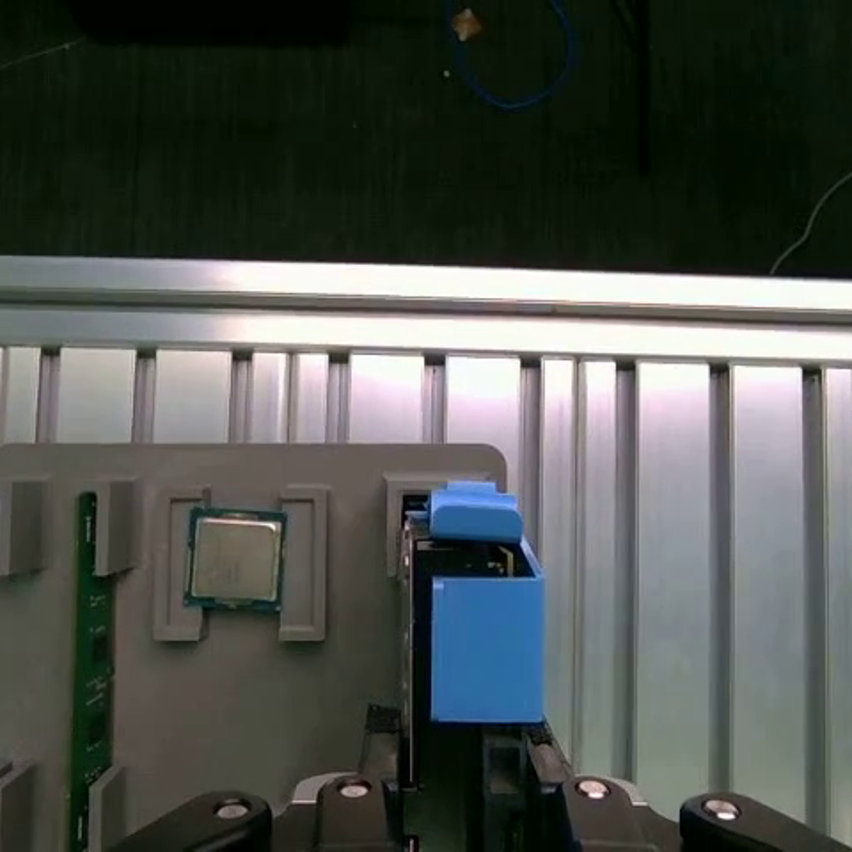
From the image, the width of the processor chip is estimated at 36 mm.
The camera is separated from the green memory stick by 261 mm.
The distance of the processor chip at (235, 561) from the green memory stick at (96, 655) is about 62 mm.
